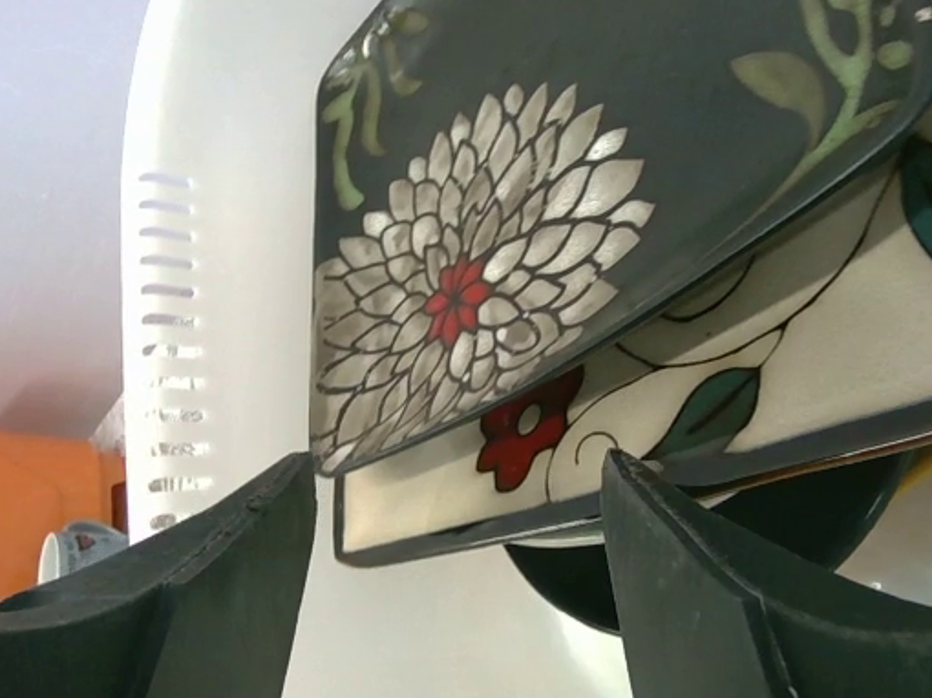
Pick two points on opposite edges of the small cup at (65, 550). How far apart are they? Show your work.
Actual size ~ 6.5 cm
Edge pixels: (39, 562), (113, 530)
Size in pixels = sqrt((113 - 39)**2 + (562 - 530)**2) = 81 px
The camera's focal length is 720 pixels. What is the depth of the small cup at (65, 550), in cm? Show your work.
Depth = focal length * actual size / size in pixels = 720 * 6.5 / 81 = 57.8 cm
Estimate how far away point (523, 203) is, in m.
0.20
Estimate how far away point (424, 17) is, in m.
0.25
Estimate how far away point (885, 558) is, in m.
0.20
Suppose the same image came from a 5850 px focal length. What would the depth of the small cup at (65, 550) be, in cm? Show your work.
Depth = focal length * actual size / size in pixels = 5850 * 6.5 / 81 = 469.4 cm
